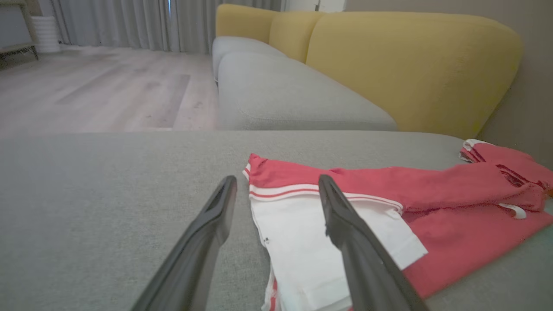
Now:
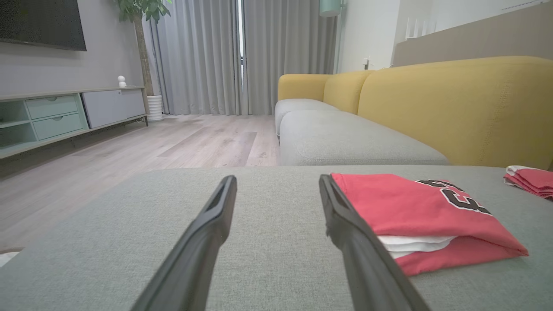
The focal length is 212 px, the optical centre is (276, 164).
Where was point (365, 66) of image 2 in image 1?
[316, 7]
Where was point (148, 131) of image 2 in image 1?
[39, 67]
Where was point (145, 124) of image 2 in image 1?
[34, 57]
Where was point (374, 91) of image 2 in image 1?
[325, 37]
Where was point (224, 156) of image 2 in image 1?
[147, 105]
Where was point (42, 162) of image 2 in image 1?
out of view
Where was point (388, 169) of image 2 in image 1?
[348, 140]
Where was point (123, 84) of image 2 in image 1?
out of view
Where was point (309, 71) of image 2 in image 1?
[253, 3]
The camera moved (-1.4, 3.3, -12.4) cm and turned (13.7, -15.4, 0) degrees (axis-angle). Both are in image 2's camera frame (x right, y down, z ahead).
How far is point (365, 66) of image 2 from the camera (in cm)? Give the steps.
In image 1: (316, 7)
Lens distortion: small
With the camera's turn undone = (316, 7) rotated by (-13.7, 15.4, 0) degrees = (370, 66)
Shift in x = 370 − 365 = 5 px, too small to triangulate
Depth ≈ 223.3 cm
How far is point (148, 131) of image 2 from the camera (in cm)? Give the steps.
In image 1: (39, 67)
Lens distortion: too large to triangulate
Depth ≈ 243.4 cm
